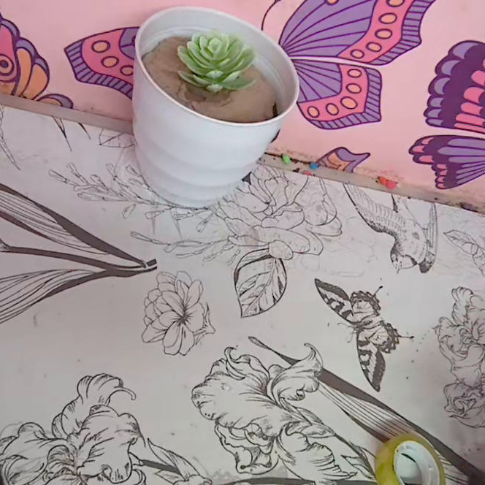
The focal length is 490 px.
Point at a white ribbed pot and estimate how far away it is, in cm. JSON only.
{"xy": [198, 153], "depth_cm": 36.3}
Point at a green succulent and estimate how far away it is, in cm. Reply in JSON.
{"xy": [218, 55], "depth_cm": 37.3}
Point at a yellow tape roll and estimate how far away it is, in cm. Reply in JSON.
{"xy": [413, 448], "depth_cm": 35.8}
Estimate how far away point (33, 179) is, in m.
0.409
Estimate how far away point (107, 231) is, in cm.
40.1
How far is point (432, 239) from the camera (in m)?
0.505
